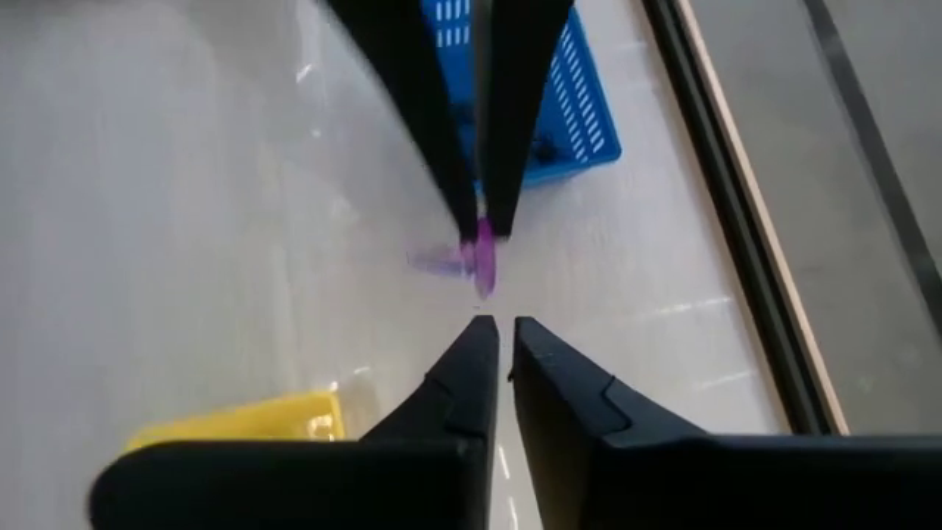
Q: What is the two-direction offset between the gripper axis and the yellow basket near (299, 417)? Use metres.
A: It's 0.109 metres to the left and 0.126 metres down.
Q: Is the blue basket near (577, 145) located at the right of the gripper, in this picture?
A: Yep.
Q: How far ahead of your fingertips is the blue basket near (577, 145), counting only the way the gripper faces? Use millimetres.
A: Still 269 millimetres.
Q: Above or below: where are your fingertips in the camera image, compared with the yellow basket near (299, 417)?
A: The fingertips appear above the yellow basket near (299, 417) in the camera image.
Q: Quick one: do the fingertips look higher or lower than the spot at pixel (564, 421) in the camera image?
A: In the camera image, the fingertips appear higher than the spot at pixel (564, 421).
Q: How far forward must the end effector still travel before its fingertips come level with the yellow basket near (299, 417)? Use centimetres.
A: 13.5 centimetres from the fingertips.
